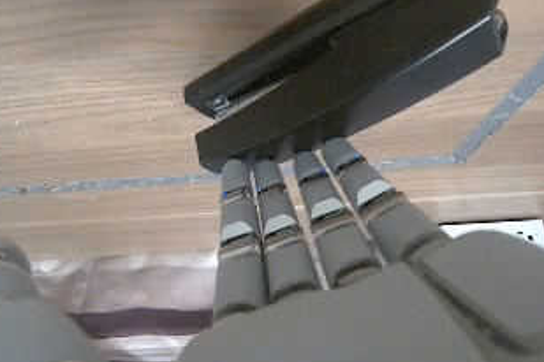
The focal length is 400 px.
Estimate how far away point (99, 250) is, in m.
0.55
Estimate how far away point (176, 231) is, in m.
0.48
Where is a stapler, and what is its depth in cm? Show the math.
Position in the image: (349, 44)
Edges: (321, 3), (389, 116)
Size in the image = √((389 - 321)² + (116 - 3)²) = 132 px
Physical size ≈ 5.2 cm
Depth = focal length × physical size / size in the image = 400 × 5.2 / 132 = 15.8 cm
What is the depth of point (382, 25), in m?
0.15
